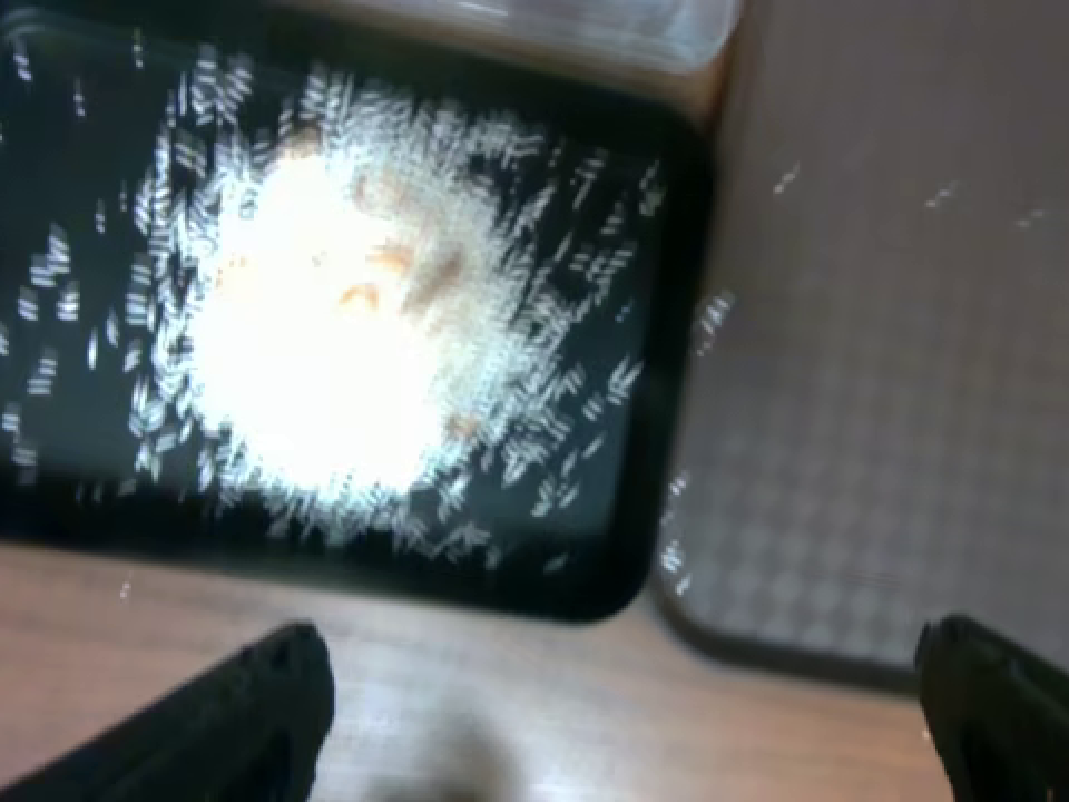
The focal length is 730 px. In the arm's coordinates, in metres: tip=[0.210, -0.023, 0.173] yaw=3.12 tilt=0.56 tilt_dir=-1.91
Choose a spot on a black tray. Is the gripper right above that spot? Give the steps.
Black tray: at (562, 569)
Going straight down, the gripper lands at: (523, 523)
Offset right in the image ≈ 0.014 m
Offset up in the image ≈ -0.018 m
Image right, in the arm's axes = (cos(yaw), sin(yaw)) = (cos(3.12), sin(3.12)) = (-1.000, 0.022)
Image up, in the arm's axes = (-sin(yaw), cos(yaw)) = (-0.022, -1.000)
Move = offset right × image right + offset up × image up = 0.014 × (-1.000, 0.022) + (-0.018) × (-0.022, -1.000) = (-0.014, 0.018) m
New position = tip + move = (0.210, -0.023) + (-0.014, 0.018) = (0.196, -0.005) m
Length of the move = √((-0.014)² + 0.018²) = 0.023 m
Lined up (within 0.02 m)? 0.023 ≥ 0.02, so no
